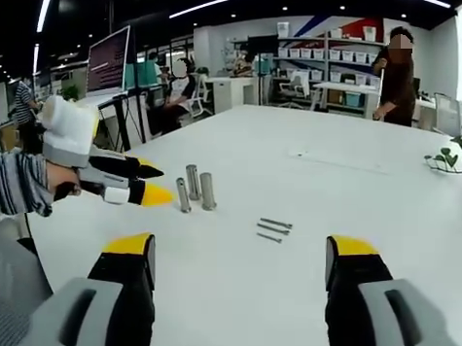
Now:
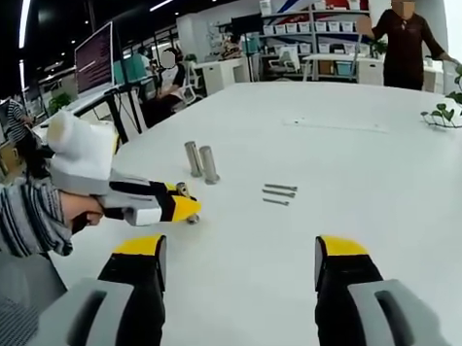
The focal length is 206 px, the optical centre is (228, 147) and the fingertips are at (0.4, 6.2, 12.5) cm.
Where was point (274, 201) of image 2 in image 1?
[268, 237]
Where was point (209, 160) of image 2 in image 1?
[208, 186]
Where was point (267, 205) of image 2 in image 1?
[260, 240]
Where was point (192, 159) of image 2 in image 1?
[191, 183]
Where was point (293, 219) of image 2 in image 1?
[286, 256]
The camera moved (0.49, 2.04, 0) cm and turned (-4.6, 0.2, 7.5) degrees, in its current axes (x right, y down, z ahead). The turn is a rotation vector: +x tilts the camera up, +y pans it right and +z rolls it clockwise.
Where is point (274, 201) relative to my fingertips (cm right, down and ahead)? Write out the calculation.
Same point in image 1: (268, 237)
Lens distortion: too large to triangulate
Depth ≈ 28.5 cm
Right of the camera ≈ 6.6 cm
Down from the camera ≈ 7.8 cm
Offset = (right, down, depth) - fingertips = (6.6, 7.8, 28.5) - (0.4, 6.2, 12.5) = (6.2, 1.6, 16.0) cm
Is that point where the fingertips would close? no
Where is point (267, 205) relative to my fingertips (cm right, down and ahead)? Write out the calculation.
Same point in image 1: (260, 240)
Lens distortion: too large to triangulate
Depth ≈ 28.1 cm
Right of the camera ≈ 5.5 cm
Down from the camera ≈ 8.2 cm
Offset = (right, down, depth) - fingertips = (5.5, 8.2, 28.1) - (0.4, 6.2, 12.5) = (5.1, 2.0, 15.6) cm
Is that point where the fingertips would close? no
